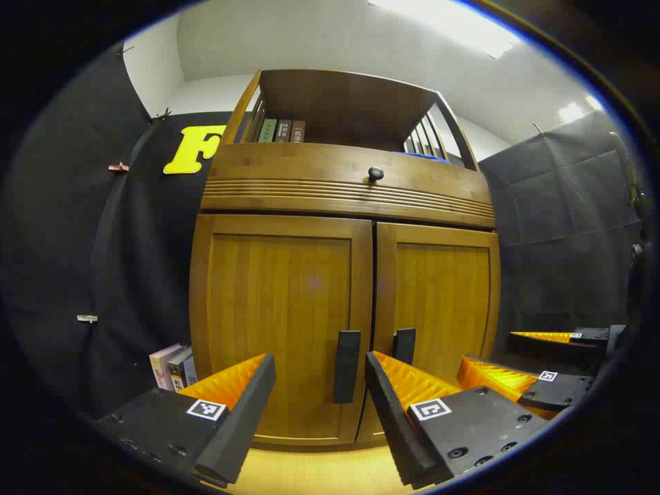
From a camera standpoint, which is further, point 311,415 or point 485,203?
point 485,203

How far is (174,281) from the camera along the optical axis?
62.8 cm

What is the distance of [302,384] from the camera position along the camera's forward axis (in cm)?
28.6

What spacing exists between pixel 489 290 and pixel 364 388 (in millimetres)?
309

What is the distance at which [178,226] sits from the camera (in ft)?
2.173

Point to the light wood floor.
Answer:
(321, 470)

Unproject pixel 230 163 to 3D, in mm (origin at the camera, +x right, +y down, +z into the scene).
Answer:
(-172, -167, 331)

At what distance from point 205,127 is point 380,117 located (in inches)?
30.15

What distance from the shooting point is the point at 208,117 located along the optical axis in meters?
0.764

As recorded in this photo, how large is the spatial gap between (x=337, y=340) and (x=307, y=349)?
0.047 m

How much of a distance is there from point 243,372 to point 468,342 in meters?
0.403

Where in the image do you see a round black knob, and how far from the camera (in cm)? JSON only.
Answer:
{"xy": [375, 172], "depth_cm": 33.6}

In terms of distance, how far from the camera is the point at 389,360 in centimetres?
13.3

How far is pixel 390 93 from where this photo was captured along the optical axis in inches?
21.35

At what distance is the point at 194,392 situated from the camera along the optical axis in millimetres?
75

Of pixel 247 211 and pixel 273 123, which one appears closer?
pixel 247 211

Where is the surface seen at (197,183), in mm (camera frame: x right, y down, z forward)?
(-508, -286, 706)

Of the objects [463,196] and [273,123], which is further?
[273,123]

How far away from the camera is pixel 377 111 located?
2.095 ft
